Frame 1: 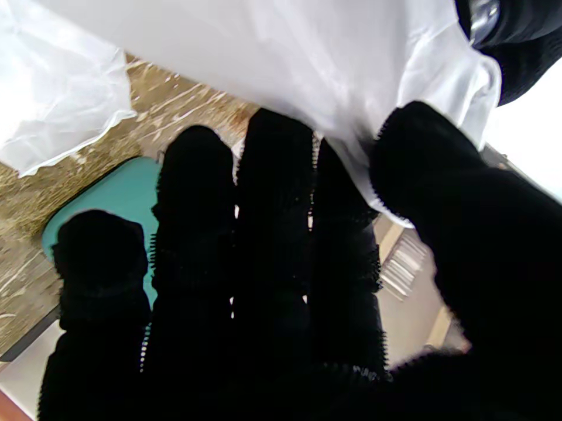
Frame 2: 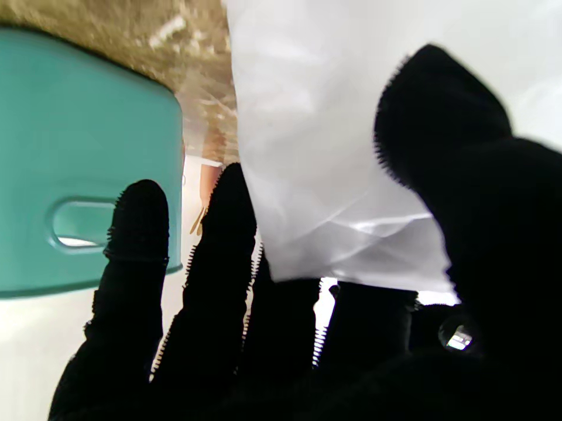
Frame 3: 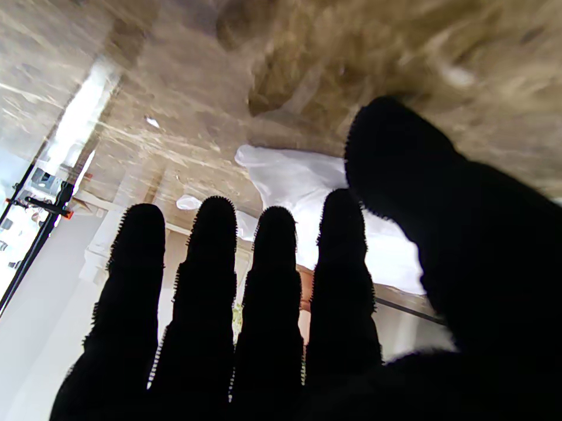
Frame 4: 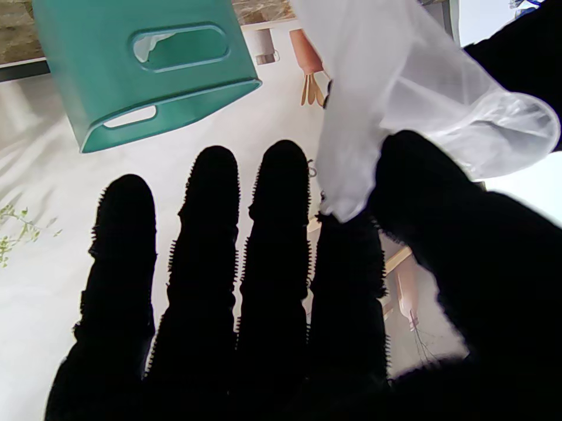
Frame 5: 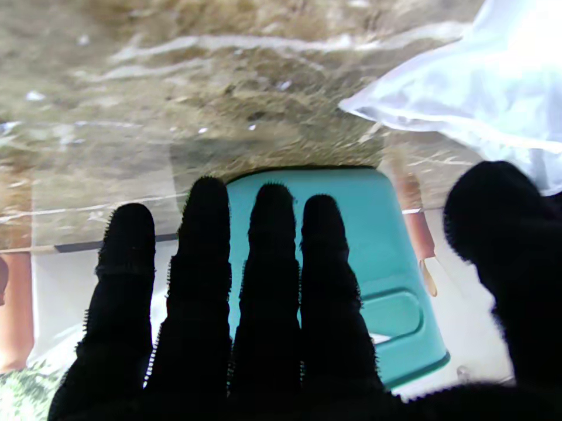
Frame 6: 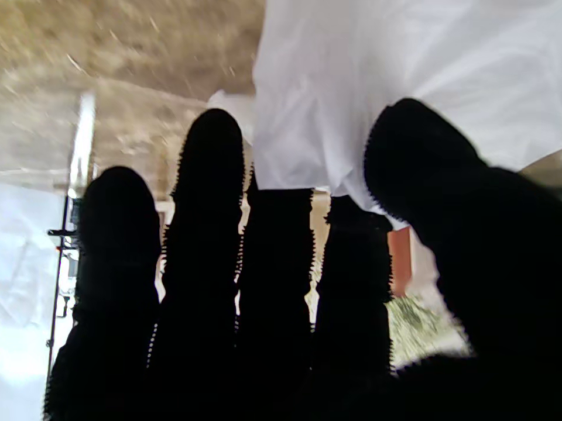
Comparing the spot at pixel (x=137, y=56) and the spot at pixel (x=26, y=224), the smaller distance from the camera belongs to the spot at pixel (x=137, y=56).
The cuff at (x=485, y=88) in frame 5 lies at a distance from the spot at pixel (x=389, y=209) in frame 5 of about 0.124 meters.
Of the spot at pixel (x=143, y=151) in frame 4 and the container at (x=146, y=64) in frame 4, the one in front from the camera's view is the container at (x=146, y=64) in frame 4.
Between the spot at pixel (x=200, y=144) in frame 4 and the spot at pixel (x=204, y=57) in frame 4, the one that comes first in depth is the spot at pixel (x=204, y=57) in frame 4.
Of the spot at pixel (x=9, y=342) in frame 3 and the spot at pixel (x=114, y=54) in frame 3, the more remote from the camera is the spot at pixel (x=9, y=342) in frame 3.
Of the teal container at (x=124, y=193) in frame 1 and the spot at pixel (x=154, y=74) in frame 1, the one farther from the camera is the teal container at (x=124, y=193) in frame 1.
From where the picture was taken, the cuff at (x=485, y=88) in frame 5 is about 0.139 meters away.
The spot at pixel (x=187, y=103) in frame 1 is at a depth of 0.365 meters.
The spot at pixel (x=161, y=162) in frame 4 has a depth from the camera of 0.604 meters.
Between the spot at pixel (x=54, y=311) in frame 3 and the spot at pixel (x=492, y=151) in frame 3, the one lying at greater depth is the spot at pixel (x=54, y=311) in frame 3.
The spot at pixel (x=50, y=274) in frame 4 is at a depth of 0.519 meters.
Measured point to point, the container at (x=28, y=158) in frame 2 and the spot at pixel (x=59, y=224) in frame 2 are 0.038 meters apart.
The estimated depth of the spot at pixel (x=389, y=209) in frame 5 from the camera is 0.252 meters.
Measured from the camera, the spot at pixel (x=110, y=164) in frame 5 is 0.170 meters away.
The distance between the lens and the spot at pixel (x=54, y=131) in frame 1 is 0.208 meters.
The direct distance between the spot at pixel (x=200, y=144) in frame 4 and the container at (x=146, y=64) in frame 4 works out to 0.416 meters.
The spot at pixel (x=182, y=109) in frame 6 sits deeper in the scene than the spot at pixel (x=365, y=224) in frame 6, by 0.094 meters.
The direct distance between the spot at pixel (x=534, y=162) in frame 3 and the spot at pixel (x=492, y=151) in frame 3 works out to 0.012 meters.
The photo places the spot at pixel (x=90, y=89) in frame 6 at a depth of 0.174 meters.
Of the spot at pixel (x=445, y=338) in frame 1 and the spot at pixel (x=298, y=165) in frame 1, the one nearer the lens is the spot at pixel (x=298, y=165) in frame 1.
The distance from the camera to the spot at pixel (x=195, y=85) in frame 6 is 0.169 meters.
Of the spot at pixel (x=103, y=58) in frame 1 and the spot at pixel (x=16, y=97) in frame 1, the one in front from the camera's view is the spot at pixel (x=16, y=97) in frame 1.
